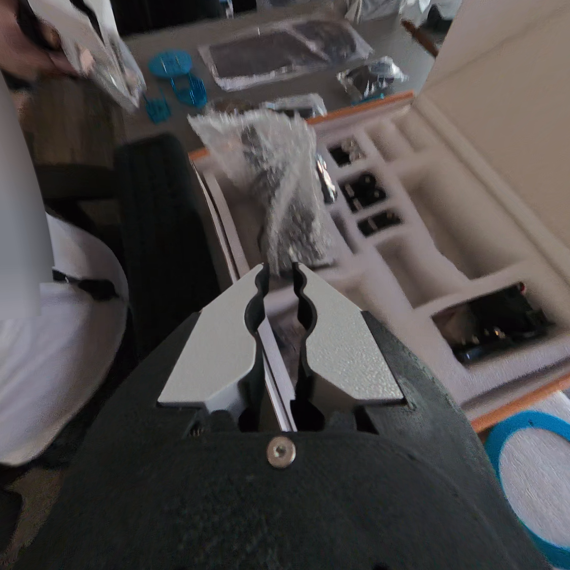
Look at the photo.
The depth of point 433,346 is 201 mm.
In the comparison between point 208,128 and point 172,249, the closer to the camera is point 208,128.
From where the picture was taken, point 354,45 is about 468 mm away.
In terms of distance to the camera, between point 232,144 and point 55,294 the larger belongs to point 55,294.
Point 451,66 has a depth from the camera of 278 mm.
The real-world distance between point 451,66 and point 354,45 is approximately 292 mm.
